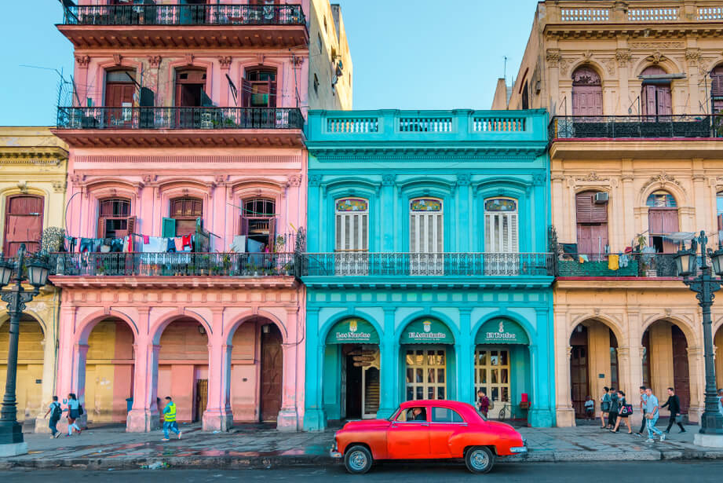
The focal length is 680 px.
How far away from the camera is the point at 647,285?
21.3 meters

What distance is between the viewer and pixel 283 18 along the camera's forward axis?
2332cm

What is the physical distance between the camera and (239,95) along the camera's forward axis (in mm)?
23445

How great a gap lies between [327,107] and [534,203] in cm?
1028

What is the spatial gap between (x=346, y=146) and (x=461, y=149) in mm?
3826

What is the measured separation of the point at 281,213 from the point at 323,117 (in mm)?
3605

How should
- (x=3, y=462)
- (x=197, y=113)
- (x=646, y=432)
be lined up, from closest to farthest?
(x=3, y=462), (x=646, y=432), (x=197, y=113)

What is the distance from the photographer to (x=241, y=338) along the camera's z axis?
2398cm

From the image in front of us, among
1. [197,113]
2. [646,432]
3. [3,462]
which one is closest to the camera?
[3,462]

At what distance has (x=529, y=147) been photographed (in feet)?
74.0

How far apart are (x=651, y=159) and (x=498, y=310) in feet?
23.6

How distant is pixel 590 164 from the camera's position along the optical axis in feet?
74.3

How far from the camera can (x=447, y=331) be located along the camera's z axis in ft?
72.9

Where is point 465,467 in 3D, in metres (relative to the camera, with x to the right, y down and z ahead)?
(2.20, 4.81, 14.56)

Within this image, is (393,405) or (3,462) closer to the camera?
(3,462)

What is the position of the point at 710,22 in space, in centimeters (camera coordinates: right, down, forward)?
(1174, -738, 2280)

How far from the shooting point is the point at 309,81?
959 inches

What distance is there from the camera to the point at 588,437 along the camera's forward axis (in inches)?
733

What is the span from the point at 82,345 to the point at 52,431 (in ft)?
9.82

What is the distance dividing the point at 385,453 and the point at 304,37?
14860mm

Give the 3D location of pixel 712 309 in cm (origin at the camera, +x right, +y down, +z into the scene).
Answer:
(1107, 213, 2142)

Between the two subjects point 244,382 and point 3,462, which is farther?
point 244,382
